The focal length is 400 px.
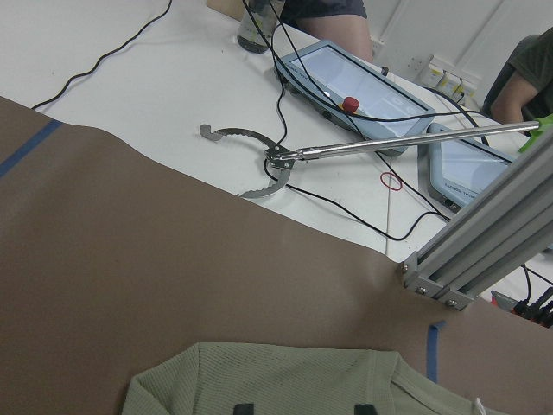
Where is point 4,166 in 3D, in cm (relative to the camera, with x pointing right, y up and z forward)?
(-22.3, 3.6, 32.9)

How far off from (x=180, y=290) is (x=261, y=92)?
1.620 feet

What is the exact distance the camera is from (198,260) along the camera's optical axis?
33.4 centimetres

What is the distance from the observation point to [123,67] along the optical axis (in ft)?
2.072

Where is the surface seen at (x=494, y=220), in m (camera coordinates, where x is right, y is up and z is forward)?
(0.169, -0.009, 0.313)

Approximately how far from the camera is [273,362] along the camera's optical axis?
29.9cm

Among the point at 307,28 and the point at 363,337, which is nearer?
the point at 363,337

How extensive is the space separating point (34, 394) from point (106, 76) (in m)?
0.492

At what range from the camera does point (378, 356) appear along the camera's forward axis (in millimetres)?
333

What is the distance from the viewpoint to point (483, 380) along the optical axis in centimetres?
35.5

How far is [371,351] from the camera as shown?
1.096 ft

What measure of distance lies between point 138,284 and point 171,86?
0.426 metres

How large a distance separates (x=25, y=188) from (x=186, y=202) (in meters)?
0.128

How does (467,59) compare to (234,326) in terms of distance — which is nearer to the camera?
(234,326)

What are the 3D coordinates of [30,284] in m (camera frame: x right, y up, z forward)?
(-0.170, -0.051, 0.276)

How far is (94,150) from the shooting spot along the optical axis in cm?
36.9

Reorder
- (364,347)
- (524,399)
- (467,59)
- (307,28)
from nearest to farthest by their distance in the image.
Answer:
(364,347)
(524,399)
(307,28)
(467,59)

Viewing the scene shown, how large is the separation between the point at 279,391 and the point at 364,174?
451 mm

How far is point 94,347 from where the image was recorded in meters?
0.265

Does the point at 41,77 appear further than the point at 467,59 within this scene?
No

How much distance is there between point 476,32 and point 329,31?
1338mm

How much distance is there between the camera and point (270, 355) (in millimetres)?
302

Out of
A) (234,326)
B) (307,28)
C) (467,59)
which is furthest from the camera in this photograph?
(467,59)
